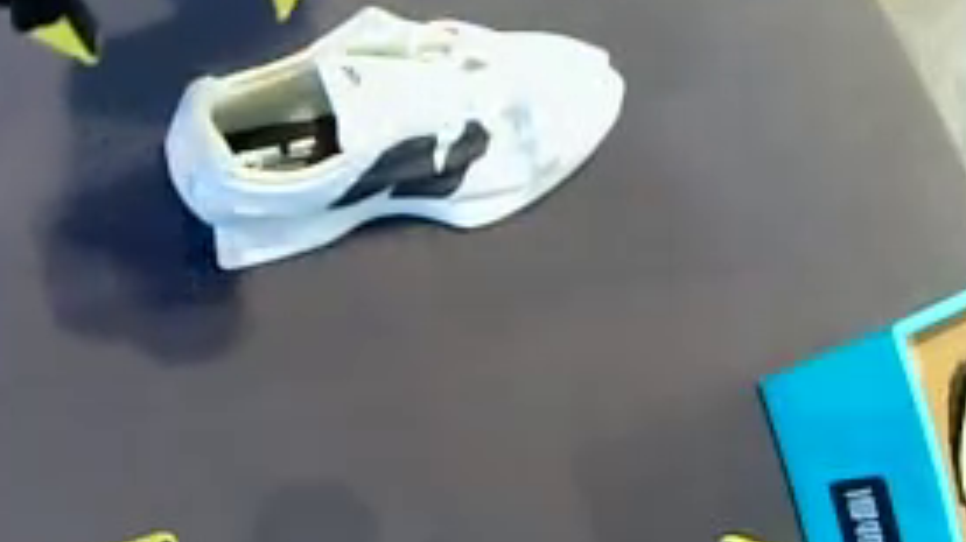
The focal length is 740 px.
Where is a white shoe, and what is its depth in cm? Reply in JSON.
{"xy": [404, 141], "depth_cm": 38.3}
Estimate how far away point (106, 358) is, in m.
0.406
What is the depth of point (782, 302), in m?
0.494
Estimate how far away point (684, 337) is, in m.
0.471
